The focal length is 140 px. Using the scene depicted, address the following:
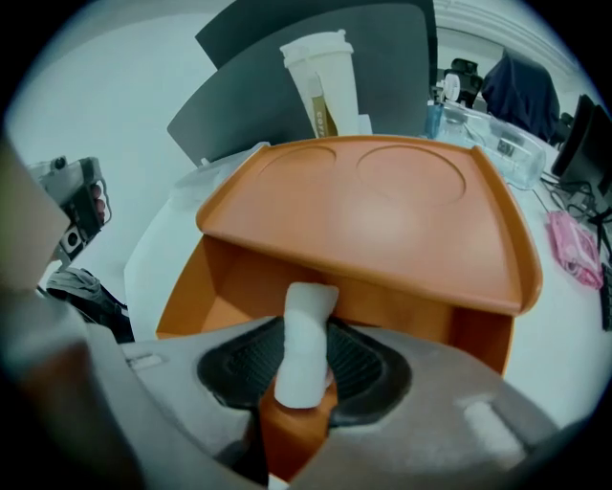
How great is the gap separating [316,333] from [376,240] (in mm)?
75

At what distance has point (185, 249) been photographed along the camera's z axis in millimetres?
252

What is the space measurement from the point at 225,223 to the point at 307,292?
0.092 m

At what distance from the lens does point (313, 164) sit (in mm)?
120

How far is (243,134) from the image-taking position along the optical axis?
341mm

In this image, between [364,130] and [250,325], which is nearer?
[250,325]

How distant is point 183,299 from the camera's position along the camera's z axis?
11.7cm

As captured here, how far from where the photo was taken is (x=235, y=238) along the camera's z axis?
9.8cm

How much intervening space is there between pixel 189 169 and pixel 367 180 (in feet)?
4.629

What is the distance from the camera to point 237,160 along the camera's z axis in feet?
0.831

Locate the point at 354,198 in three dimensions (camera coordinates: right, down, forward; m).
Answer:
(0.035, -0.036, 0.104)

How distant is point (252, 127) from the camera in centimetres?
31.6

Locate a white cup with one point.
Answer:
[324, 79]

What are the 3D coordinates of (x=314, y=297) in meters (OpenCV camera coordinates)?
(0.005, 0.037, 0.101)

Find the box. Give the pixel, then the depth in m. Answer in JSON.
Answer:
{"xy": [374, 215], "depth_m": 0.082}

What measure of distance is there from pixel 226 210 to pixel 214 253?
50 millimetres

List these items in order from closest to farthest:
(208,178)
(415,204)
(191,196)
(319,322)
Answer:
1. (415,204)
2. (319,322)
3. (208,178)
4. (191,196)

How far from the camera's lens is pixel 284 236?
0.284 ft

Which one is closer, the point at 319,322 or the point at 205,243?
the point at 319,322
